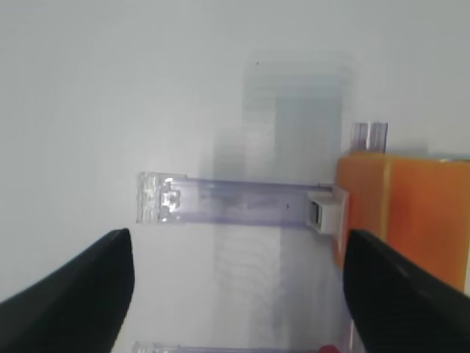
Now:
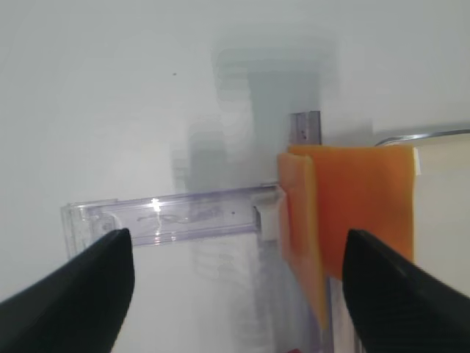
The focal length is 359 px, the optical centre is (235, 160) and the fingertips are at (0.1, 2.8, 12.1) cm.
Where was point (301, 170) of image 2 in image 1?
[379, 168]
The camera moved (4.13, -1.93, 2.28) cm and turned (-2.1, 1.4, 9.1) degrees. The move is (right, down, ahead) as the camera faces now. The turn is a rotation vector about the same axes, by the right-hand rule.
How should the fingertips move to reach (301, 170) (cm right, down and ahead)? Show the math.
Match in image 1: (379, 168)
Lens distortion: small
Corrected for the turn = (379, 168) rotated by (2.1, -1.4, -9.1) degrees = (368, 133)
Disparity in x = 368 - 301 = 67 px
Pixels from centre = 368 - 235 = 133 px
Depth = (focal length * move right - pixels from centre * move ahead) / disparity = (359 * 4.13 - 133 * 2.28) / 67 = (1482.67 - 303.24) / 67 = 1179.43 / 67 = 17.6 cm
Right of the camera = (x - centre x) * depth / focal length = (301 - 235) * 17.6 / 359 = 3.2 cm
Down from the camera = (y - centre y) * depth / focal length = (170 - 160) * 17.6 / 359 = 0.5 cm
Offset = (right, down, depth) - fingertips = (3.2, 0.5, 17.6) - (0.1, 2.8, 12.1) = (3.1, -2.3, 5.5) cm
Between the fingers? no
